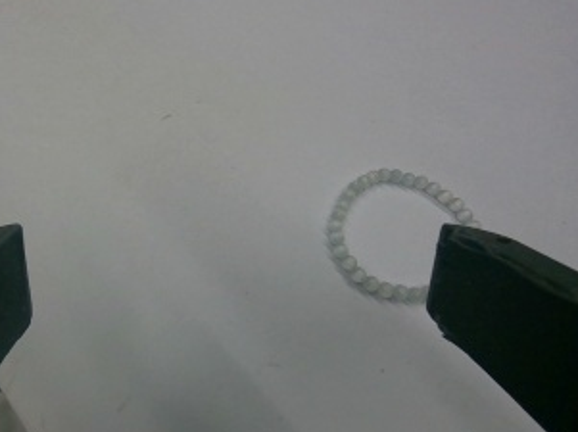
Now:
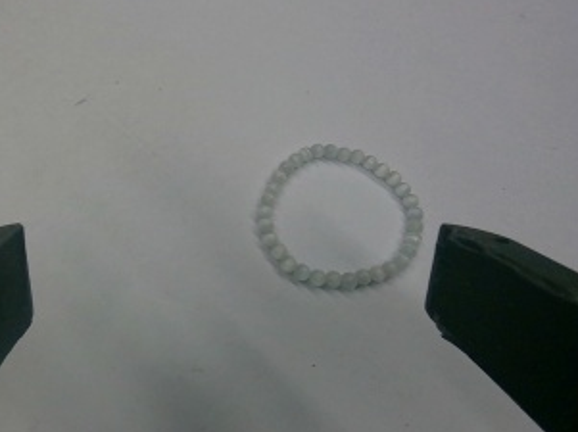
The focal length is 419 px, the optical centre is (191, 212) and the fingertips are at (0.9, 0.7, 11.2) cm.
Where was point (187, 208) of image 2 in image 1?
[263, 218]
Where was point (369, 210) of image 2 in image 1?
[433, 232]
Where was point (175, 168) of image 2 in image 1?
[252, 181]
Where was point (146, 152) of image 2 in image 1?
[226, 165]
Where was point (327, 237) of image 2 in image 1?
[394, 253]
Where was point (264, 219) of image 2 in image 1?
[335, 233]
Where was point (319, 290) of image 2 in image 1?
[386, 302]
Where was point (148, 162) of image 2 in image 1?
[227, 174]
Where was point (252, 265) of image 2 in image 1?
[322, 276]
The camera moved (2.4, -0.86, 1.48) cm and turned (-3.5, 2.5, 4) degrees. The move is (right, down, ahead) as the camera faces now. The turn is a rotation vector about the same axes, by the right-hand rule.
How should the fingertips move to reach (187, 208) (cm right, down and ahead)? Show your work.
In image 1: (263, 218)
Lens distortion: small
Without the rotation = (263, 218) rotated by (3.5, -2.5, -4) degrees = (244, 188)
Shift in x = 244 - 187 = 57 px
Pixels from centre = 244 - 191 = 53 px
Depth = (focal length * move right - pixels from centre * move ahead) / shift = (419 * 2.4 - 53 * 1.48) / 57 = (1005.6 - 78.44) / 57 = 927.16 / 57 = 16.3 cm
Right of the camera = (x - centre x) * depth / focal length = (187 - 191) * 16.3 / 419 = -0.2 cm
Down from the camera = (y - centre y) * depth / focal length = (208 - 212) * 16.3 / 419 = -0.2 cm
Offset = (right, down, depth) - fingertips = (-0.2, -0.2, 16.3) - (0.9, 0.7, 11.2) = (-1.1, -0.9, 5.1) cm
Between the fingers? no
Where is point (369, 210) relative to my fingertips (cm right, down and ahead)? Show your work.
In image 1: (433, 232)
Lens distortion: small
Without the rotation = (433, 232) rotated by (3.5, -2.5, -4) degrees = (409, 190)
Shift in x = 409 - 369 = 40 px
Pixels from centre = 409 - 191 = 218 px
Depth = (focal length * move right - pixels from centre * move ahead) / shift = (419 * 2.4 - 218 * 1.48) / 40 = (1005.6 - 322.64) / 40 = 682.96 / 40 = 17.1 cm
Right of the camera = (x - centre x) * depth / focal length = (369 - 191) * 17.1 / 419 = 7.3 cm
Down from the camera = (y - centre y) * depth / focal length = (210 - 212) * 17.1 / 419 = -0.1 cm
Offset = (right, down, depth) - fingertips = (7.3, -0.1, 17.1) - (0.9, 0.7, 11.2) = (6.4, -0.8, 5.9) cm
Between the fingers? no
